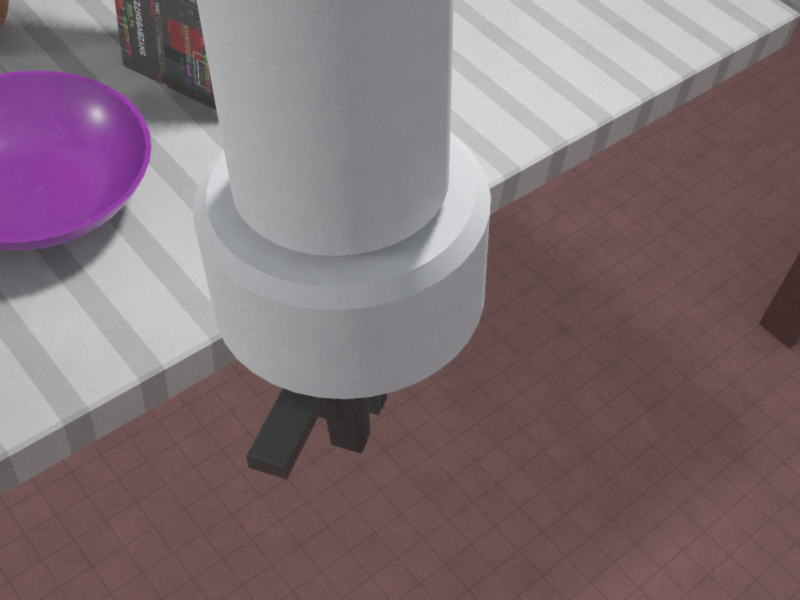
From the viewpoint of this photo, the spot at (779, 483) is 148.1 cm away.
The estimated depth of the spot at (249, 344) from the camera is 24.8 cm.
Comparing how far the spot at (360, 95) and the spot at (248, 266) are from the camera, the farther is the spot at (248, 266).
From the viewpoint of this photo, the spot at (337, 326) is 23.1 cm away.
